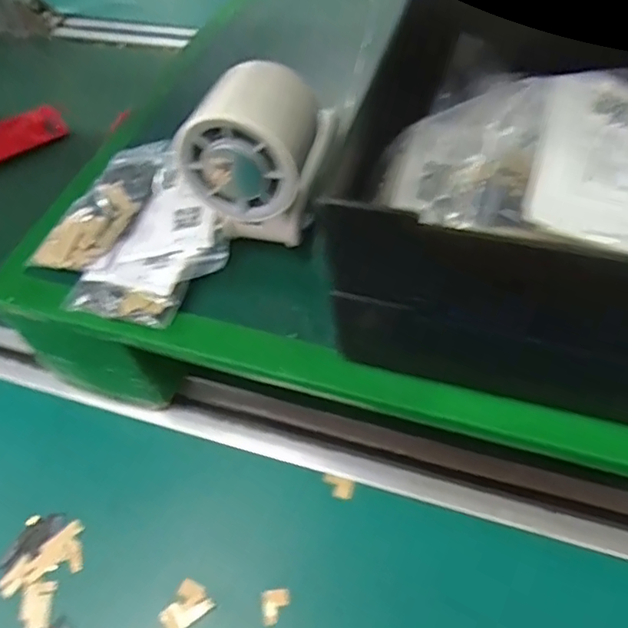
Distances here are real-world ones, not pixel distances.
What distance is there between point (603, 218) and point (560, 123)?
0.154ft

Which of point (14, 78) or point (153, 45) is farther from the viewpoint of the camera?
point (14, 78)

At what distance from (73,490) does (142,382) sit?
1.02m

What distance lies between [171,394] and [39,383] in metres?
0.12

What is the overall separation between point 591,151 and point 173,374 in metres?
0.28

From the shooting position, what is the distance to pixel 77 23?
2.385 feet

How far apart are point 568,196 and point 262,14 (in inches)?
14.68

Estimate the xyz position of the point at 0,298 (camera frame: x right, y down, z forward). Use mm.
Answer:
(-187, -9, 355)

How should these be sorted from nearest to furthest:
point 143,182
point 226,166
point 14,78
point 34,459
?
1. point 226,166
2. point 143,182
3. point 14,78
4. point 34,459

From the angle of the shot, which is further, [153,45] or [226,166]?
[153,45]

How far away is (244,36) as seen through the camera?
487 mm

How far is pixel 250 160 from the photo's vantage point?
285mm

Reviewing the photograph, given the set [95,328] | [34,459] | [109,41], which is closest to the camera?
[95,328]

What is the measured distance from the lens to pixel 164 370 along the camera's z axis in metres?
0.38

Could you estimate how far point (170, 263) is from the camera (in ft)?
1.09

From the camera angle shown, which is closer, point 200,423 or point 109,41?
point 200,423

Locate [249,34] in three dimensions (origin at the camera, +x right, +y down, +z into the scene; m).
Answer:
(-0.053, -0.230, 0.490)

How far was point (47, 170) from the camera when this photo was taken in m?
0.62

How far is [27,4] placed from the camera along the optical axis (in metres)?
0.71

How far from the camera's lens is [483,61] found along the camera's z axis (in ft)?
1.01

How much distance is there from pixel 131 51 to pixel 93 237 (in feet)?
1.48

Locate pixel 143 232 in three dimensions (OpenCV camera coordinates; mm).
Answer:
(-99, -48, 347)

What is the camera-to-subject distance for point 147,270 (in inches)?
13.09
